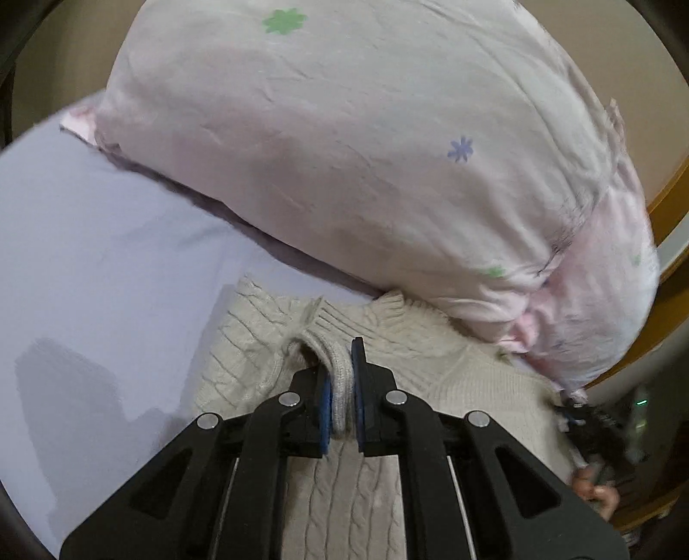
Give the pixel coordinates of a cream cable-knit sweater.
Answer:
(254, 345)

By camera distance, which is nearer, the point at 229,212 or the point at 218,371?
the point at 218,371

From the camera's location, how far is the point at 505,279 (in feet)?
0.723

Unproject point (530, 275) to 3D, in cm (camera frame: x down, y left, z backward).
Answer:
(-0.8, -21.1, -23.7)

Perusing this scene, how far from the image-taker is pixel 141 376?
0.338 feet

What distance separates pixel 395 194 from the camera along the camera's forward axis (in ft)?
0.533

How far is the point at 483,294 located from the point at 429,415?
0.196 m

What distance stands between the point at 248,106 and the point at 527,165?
0.682 ft

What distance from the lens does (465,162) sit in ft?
0.495

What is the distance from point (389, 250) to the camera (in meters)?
0.190

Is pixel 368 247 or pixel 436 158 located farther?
pixel 368 247

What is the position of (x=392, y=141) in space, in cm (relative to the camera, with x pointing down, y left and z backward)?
(-8.5, -3.2, -14.2)

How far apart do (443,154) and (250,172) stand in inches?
4.93

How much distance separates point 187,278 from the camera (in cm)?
14.8

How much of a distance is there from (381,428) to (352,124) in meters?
0.151

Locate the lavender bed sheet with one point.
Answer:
(108, 267)

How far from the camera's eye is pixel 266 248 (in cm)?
19.8

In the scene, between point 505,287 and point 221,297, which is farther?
point 505,287

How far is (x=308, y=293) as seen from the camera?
0.194 meters
